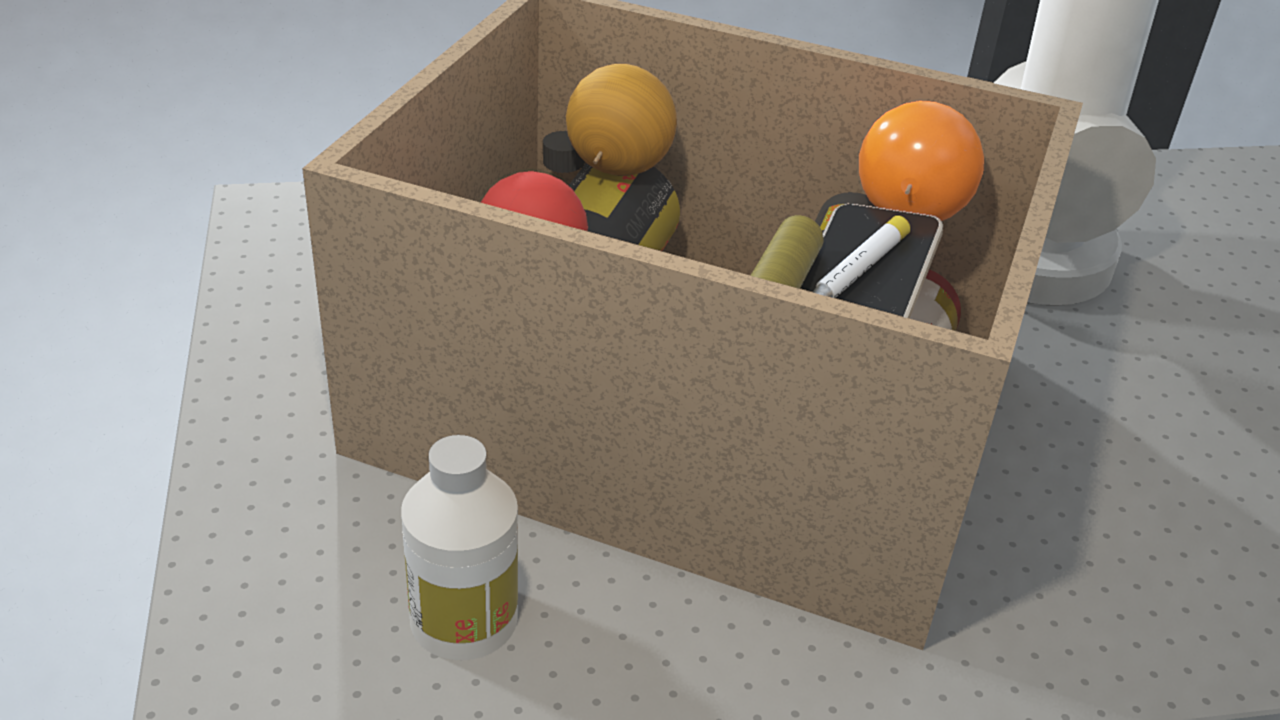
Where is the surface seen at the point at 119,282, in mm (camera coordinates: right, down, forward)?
(-889, -132, 2233)

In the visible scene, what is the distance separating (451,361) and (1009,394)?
0.43 meters

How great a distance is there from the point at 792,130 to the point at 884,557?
338 millimetres

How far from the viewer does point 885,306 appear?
79.8 cm

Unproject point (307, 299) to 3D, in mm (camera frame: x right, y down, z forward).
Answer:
(-256, -47, 1007)

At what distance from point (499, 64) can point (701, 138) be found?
0.16m

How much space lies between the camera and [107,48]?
2.90 meters

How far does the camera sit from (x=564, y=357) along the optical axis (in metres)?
0.75

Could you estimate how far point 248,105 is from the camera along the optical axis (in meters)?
2.74

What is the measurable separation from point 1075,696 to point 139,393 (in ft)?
5.34

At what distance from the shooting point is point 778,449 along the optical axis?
72.6cm

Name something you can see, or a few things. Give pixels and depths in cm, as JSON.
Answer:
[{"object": "bottle", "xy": [461, 553], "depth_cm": 69.4}]

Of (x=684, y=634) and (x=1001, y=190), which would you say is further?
(x=1001, y=190)

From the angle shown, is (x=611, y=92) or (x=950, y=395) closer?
(x=950, y=395)

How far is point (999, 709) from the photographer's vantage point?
2.444 feet

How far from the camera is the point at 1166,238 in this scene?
3.768 feet

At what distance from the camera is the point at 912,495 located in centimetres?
70.9

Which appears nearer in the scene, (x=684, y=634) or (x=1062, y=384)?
(x=684, y=634)
